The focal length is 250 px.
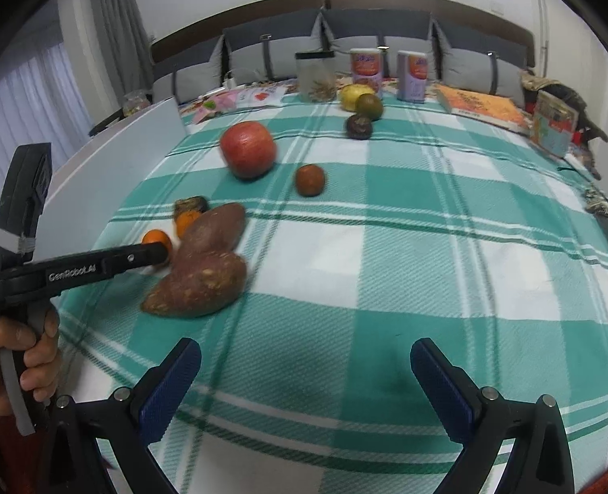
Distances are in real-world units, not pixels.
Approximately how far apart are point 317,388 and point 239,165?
0.717ft

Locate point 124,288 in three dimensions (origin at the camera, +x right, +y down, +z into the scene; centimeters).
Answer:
(-17.4, 3.6, 19.3)

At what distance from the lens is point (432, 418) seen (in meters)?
0.10

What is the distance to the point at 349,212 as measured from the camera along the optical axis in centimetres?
21.4

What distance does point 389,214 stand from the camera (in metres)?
0.20

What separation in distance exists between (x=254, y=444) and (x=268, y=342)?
6.5 centimetres

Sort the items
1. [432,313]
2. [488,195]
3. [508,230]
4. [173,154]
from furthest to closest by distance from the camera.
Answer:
[173,154] > [488,195] > [508,230] > [432,313]

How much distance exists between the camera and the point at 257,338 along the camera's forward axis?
0.480 feet

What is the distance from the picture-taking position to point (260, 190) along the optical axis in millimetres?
254

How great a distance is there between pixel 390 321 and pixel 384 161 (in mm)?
195

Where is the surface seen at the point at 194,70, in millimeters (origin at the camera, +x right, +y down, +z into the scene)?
(-644, -1074, 1105)

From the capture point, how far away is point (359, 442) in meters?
0.10

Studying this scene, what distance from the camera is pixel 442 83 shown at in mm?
923

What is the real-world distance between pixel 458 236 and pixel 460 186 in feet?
0.26

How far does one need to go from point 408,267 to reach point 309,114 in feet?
1.16

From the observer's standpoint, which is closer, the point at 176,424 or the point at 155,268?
the point at 176,424

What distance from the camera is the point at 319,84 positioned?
0.44 meters

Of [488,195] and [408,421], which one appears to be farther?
[488,195]

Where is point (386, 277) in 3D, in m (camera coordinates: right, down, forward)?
(0.057, 0.021, 0.164)

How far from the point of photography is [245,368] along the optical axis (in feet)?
0.44

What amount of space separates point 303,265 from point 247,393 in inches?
3.84

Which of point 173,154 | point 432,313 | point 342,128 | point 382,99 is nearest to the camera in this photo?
point 432,313

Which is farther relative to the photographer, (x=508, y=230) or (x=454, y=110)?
(x=454, y=110)
